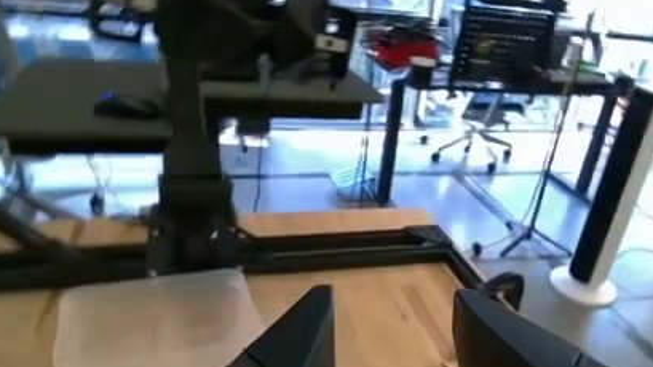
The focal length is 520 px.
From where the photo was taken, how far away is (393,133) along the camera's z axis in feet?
9.252

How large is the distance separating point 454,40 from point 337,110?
1.357 m

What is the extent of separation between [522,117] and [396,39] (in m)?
1.516

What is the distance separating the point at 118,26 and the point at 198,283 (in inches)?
13.26

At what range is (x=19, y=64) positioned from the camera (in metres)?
1.956

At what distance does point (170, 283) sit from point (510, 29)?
2.090 m

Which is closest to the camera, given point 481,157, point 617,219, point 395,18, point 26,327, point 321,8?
point 321,8

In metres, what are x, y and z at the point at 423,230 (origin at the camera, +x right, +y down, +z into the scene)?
(0.158, 0.076, 0.823)

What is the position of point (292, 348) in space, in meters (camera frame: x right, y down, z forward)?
(-0.005, 0.024, 0.073)

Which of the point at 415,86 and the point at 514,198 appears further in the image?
the point at 514,198

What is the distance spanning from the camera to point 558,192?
332.0 centimetres

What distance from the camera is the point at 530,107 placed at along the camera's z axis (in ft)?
12.024

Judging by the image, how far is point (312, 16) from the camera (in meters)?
0.377

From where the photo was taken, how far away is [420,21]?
2.882 metres

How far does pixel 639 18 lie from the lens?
3869 mm

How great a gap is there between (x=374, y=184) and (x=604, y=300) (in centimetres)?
139.9

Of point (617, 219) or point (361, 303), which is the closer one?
point (361, 303)

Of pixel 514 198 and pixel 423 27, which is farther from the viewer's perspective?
pixel 514 198

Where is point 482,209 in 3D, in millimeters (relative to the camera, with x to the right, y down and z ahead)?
(919, 155, 2972)

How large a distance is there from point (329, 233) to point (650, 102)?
65.69 inches

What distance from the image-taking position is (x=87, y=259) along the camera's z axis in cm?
65.2

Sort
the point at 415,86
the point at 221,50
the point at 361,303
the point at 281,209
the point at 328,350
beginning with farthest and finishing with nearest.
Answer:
the point at 281,209
the point at 415,86
the point at 361,303
the point at 221,50
the point at 328,350

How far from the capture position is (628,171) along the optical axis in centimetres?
198.5
